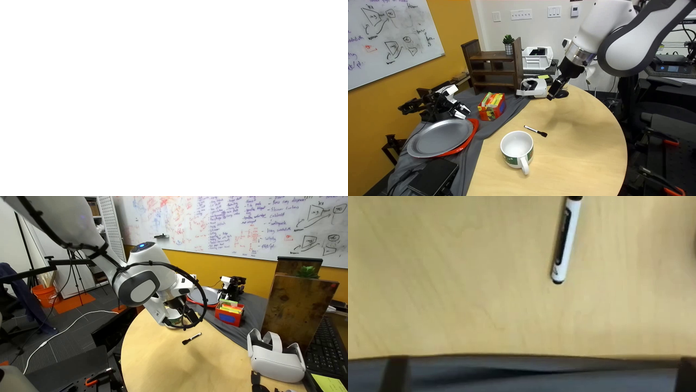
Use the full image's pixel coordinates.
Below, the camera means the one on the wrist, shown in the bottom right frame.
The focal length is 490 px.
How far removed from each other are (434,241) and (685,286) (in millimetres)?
209

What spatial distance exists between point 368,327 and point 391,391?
294 millimetres

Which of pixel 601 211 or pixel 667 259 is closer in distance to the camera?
pixel 601 211

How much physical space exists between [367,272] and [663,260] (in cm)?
22.9

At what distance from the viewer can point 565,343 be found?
1.490 feet

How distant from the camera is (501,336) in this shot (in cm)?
43.7

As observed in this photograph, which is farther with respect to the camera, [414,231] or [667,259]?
[667,259]

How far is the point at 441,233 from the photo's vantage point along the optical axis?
0.353m

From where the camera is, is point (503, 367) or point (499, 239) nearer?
point (499, 239)

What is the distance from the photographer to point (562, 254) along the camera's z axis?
1.226ft

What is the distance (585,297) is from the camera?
417 mm

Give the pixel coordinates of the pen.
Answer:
[568, 219]

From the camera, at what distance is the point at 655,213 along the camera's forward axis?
1.212 ft

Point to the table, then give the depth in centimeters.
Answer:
(350,223), 33.5 centimeters

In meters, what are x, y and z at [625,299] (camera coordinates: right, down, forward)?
(0.084, 0.005, 0.427)

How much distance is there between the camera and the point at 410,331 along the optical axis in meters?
0.417

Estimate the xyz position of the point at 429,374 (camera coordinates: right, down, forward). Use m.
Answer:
(-0.085, 0.074, 0.443)

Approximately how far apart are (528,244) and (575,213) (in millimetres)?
42

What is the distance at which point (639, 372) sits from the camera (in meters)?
0.458
